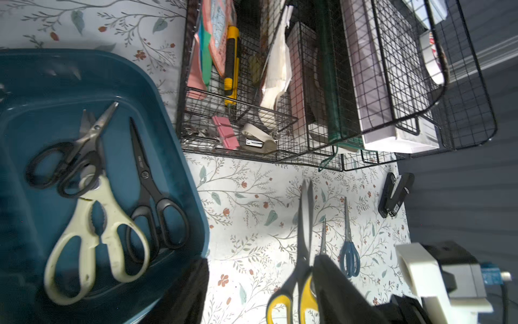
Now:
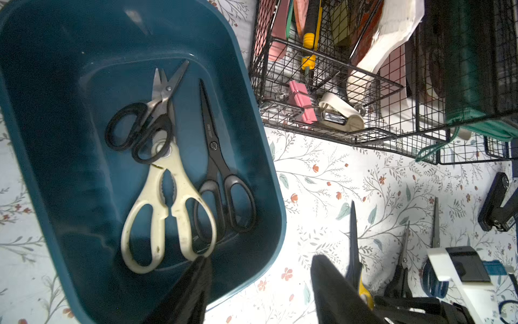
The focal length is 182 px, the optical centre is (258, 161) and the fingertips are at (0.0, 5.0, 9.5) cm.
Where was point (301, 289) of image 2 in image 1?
[237, 291]
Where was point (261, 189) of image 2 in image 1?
[189, 208]
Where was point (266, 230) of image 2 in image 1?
[196, 243]
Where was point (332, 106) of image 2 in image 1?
[251, 133]
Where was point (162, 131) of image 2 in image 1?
[91, 166]
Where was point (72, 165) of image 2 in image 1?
out of view
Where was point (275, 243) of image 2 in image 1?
[200, 254]
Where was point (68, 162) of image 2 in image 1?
out of view
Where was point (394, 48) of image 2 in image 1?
[279, 95]
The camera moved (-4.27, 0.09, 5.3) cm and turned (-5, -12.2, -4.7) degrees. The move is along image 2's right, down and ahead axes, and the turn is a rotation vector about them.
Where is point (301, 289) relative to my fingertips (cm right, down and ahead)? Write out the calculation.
Same point in image 1: (237, 291)
Lens distortion: small
Corrected for the turn = (237, 291) rotated by (5, 12.2, 4.7) degrees = (267, 267)
Parallax in x = 267 - 301 = -34 px
Pixels from centre = 267 - 258 = 9 px
Depth = (focal length * move right - pixels from centre * move ahead) / parallax = (182 * (-4.27) - 9 * 5.3) / (-34) = (-777.14 - 47.7) / (-34) = -824.84 / (-34) = 24.3 cm
Right of the camera: about 5.8 cm
Down from the camera: about 16.0 cm
Offset = (right, down, depth) - fingertips = (5.8, 16.0, 24.3) - (0.0, 5.0, 9.5) = (5.8, 11.0, 14.8) cm
Is that point where the fingertips would close? no
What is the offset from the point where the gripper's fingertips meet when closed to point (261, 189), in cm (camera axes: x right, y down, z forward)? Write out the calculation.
Same point in image 1: (189, 208)
Lens distortion: small
Corrected for the turn = (189, 208) rotated by (5, 12.2, 4.7) degrees = (229, 185)
Parallax in x = 229 - 261 = -32 px
Pixels from centre = 229 - 258 = -29 px
Depth = (focal length * move right - pixels from centre * move ahead) / parallax = (182 * (-4.27) - (-29) * 5.3) / (-32) = (-777.14 - (-153.7)) / (-32) = -623.44 / (-32) = 19.5 cm
Right of the camera = (x - centre x) * depth / focal length = (261 - 258) * 19.5 / 182 = 0.3 cm
Down from the camera = (y - centre y) * depth / focal length = (189 - 161) * 19.5 / 182 = 3.0 cm
Offset = (right, down, depth) - fingertips = (0.3, 3.0, 19.5) - (0.0, 5.0, 9.5) = (0.3, -2.0, 10.0) cm
Is that point where the fingertips would close? no
